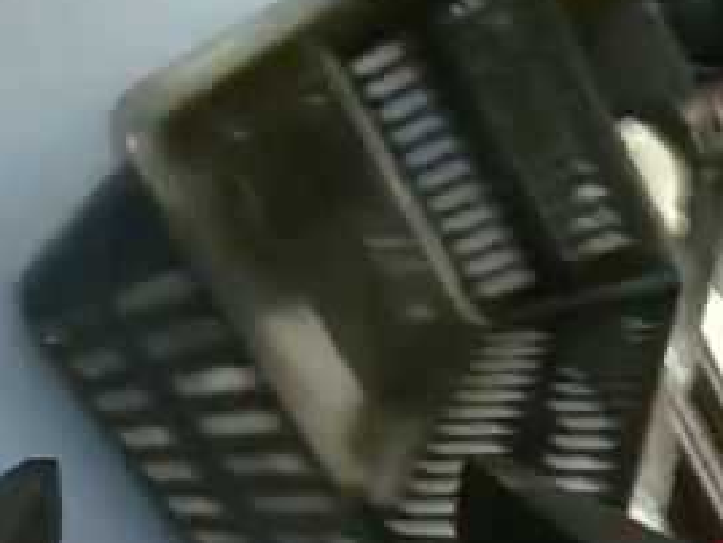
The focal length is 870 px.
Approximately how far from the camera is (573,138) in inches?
8.15

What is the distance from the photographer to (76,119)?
0.144 m

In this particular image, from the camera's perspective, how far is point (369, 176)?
21.2 centimetres

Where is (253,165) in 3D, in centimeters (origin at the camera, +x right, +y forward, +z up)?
(-2.2, 17.8, 2.2)

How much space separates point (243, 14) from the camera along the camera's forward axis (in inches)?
7.63

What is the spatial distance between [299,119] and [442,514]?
0.291 ft

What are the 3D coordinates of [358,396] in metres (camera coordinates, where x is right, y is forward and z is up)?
(-0.001, 0.184, -0.026)

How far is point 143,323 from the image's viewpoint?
10.8 centimetres

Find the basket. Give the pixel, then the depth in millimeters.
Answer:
(388,256), 209 millimeters

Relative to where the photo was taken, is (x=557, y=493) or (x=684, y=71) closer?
(x=557, y=493)

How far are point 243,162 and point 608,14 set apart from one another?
5.06 inches

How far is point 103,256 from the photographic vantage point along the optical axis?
0.105 metres

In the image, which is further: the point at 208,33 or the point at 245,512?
the point at 208,33

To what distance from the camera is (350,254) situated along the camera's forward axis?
0.198m

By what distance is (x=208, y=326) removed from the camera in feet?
0.332

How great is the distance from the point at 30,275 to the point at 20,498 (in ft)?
0.150

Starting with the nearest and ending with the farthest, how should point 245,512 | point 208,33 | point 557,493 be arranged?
point 557,493
point 245,512
point 208,33

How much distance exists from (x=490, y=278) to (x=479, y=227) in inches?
0.54
